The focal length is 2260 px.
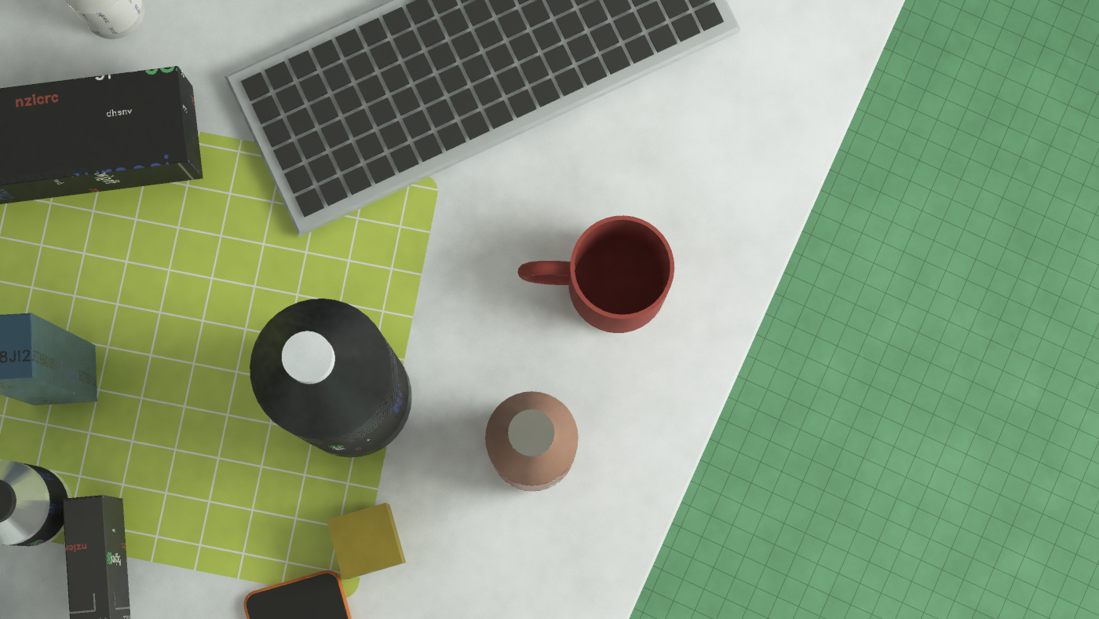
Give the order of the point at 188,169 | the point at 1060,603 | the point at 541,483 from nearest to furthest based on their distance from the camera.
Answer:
1. the point at 541,483
2. the point at 188,169
3. the point at 1060,603

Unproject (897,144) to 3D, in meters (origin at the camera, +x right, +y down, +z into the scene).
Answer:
(0.364, -0.172, 2.360)

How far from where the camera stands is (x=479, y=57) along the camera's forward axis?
165.3 cm

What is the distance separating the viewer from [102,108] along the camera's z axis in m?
1.594

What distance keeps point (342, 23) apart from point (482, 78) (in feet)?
0.364

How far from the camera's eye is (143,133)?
159.2 centimetres

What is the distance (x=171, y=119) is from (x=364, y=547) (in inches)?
13.03

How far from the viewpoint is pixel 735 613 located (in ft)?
7.558

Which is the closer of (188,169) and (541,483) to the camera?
(541,483)

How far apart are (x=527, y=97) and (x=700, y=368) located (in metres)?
0.235

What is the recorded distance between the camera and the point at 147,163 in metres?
1.589

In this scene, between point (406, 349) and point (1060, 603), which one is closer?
point (406, 349)

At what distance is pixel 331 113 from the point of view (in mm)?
1647

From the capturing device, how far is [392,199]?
165.7 centimetres

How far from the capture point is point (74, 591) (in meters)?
1.549

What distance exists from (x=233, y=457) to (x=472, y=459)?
0.174 m

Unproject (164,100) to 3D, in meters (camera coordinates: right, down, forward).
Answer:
(-0.272, -0.147, 1.595)

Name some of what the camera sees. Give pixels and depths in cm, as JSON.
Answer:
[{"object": "keyboard", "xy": [445, 86], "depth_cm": 165.0}]
